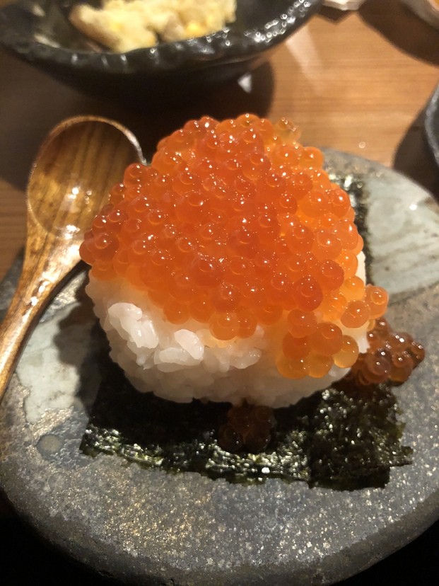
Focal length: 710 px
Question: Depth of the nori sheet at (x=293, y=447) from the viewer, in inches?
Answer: The camera is 7.4 inches from the nori sheet at (x=293, y=447).

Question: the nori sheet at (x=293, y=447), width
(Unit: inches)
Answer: It's about 3.3 inches across.

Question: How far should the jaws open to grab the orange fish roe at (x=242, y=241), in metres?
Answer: Looks like 0.072 metres.

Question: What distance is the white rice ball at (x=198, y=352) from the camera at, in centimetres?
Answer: 17.3 centimetres, roughly.

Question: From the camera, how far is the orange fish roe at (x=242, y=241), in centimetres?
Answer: It's about 17.1 centimetres away.

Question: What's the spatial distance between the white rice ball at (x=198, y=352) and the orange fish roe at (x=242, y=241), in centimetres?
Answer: I get 2.9 centimetres.

